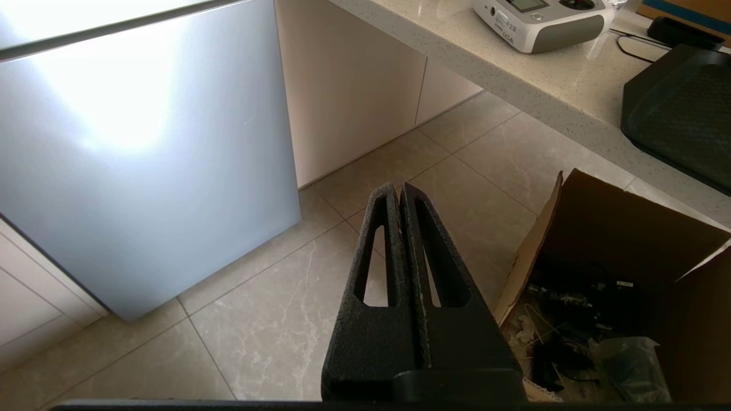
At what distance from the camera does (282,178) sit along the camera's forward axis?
1140 mm

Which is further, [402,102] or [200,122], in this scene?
[402,102]

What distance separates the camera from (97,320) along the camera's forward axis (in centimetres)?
110.5

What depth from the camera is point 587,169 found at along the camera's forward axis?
162.9cm

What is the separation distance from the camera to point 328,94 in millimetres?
1166

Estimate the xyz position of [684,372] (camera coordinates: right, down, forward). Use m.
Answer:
(0.778, 0.409, 0.892)

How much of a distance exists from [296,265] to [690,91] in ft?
3.57

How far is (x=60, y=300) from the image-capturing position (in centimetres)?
97.9

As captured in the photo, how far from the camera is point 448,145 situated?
1.70 m

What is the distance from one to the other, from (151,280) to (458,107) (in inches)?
60.58

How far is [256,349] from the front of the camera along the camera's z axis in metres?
1.09

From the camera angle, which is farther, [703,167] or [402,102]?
[402,102]

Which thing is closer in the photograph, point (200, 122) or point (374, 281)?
point (200, 122)

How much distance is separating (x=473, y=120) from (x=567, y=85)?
1385 mm

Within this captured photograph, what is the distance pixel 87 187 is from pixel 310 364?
71.6 cm

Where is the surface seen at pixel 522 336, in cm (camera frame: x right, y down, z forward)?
(48.3, 40.5, 113.1)

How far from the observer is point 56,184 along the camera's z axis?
714 mm
